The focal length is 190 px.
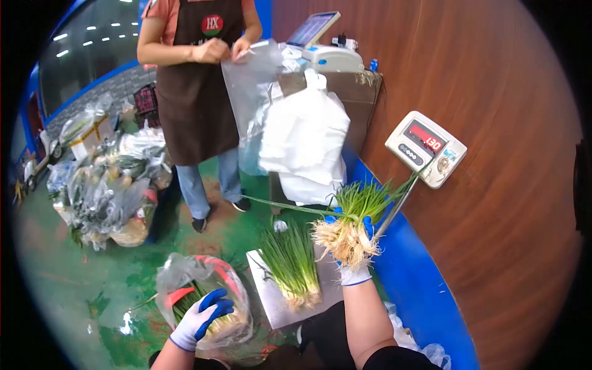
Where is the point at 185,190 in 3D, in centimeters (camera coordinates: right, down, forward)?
(-64.8, 2.5, 95.7)

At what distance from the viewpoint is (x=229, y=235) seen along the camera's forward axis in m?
1.122

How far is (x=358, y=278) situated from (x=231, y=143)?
823 millimetres

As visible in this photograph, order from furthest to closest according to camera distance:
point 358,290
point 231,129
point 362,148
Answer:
point 362,148 → point 231,129 → point 358,290

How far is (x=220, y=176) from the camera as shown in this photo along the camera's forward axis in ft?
3.590

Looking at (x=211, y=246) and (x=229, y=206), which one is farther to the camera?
(x=229, y=206)

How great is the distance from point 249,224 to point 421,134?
3.631ft

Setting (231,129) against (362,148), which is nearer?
(231,129)

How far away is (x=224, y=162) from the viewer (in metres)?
1.016

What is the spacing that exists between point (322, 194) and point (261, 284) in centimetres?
50.0

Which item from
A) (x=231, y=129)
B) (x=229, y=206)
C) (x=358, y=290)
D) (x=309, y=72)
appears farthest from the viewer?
(x=229, y=206)

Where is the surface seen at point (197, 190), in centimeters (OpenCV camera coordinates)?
(-57.3, 2.1, 96.9)

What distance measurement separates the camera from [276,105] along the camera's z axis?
2.061ft

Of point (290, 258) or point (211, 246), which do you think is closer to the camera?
point (290, 258)

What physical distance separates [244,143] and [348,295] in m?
0.777

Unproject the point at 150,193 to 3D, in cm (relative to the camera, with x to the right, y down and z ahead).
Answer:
(-90.5, 4.3, 89.9)

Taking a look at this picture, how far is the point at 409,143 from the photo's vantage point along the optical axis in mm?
489

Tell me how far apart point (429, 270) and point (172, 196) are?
5.255 ft

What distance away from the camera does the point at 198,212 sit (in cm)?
107.7

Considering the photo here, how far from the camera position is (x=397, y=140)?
51.6 centimetres

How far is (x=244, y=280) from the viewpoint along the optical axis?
0.921 meters

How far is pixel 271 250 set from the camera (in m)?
0.863

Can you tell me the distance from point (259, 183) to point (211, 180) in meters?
0.402
